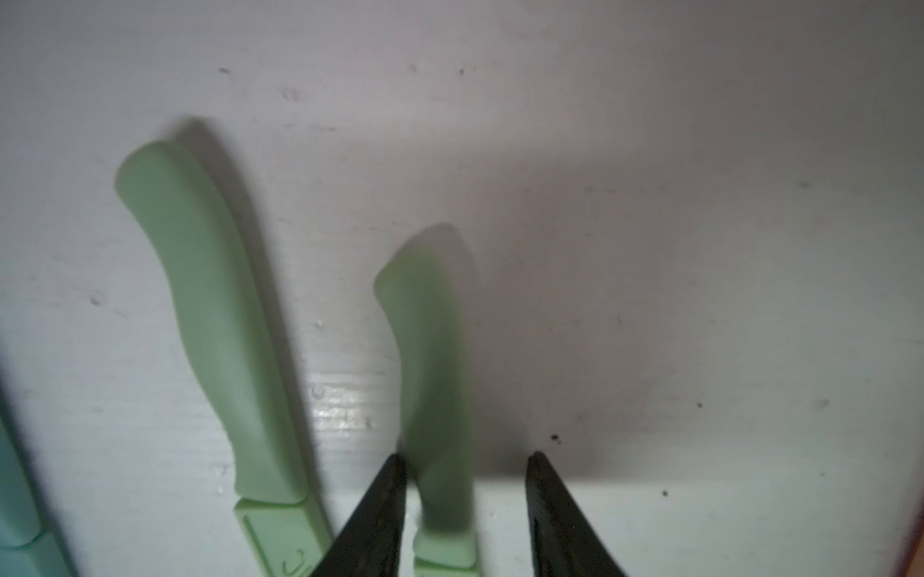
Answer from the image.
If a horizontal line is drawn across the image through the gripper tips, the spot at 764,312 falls above it.
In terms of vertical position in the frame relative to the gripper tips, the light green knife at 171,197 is further up.
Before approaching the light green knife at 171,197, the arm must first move 6 centimetres to the left and 7 centimetres up.
